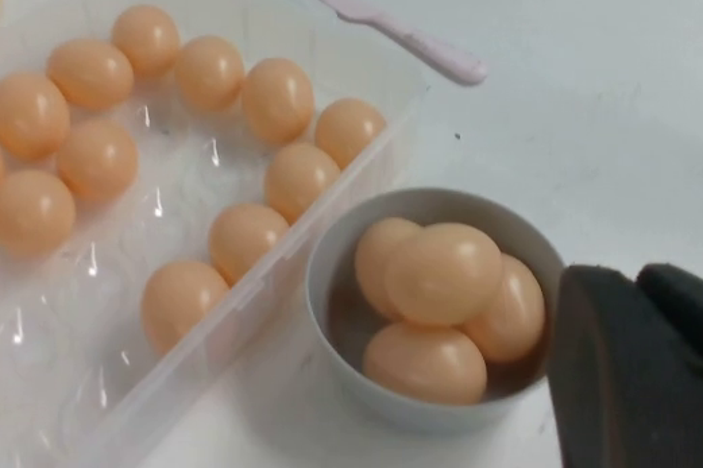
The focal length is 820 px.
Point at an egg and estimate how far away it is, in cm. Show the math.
Location: (278, 103)
Edges: (242, 101), (313, 101)
Apparent span = 313 - 242 = 71 px
Physical span ~ 4.1 cm
Distance from the camera = focal length * physical span / apparent span = 820 * 4.1 / 71 = 47.4 cm
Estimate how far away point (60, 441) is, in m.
0.351
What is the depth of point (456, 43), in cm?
55.9
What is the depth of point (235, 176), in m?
0.469
